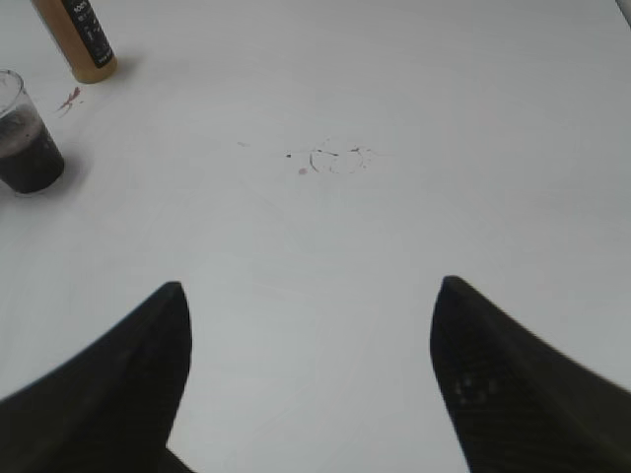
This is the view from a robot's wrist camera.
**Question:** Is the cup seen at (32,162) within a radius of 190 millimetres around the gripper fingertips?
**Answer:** no

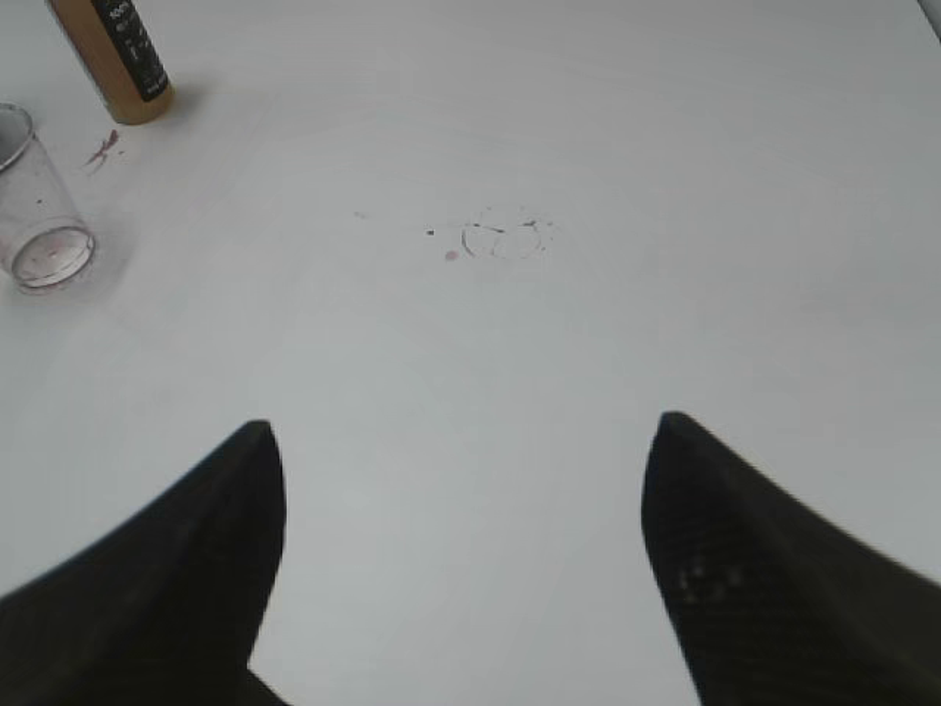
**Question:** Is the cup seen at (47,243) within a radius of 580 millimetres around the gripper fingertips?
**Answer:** yes

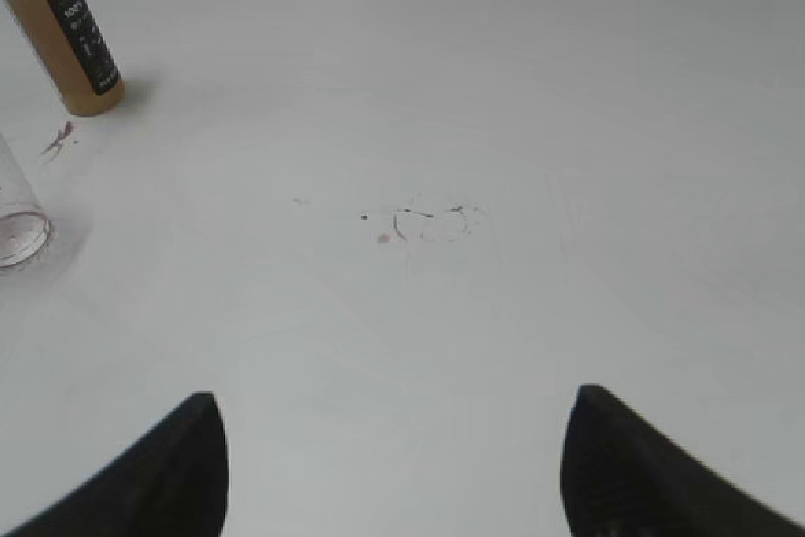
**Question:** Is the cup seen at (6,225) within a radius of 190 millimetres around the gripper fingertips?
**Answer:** no

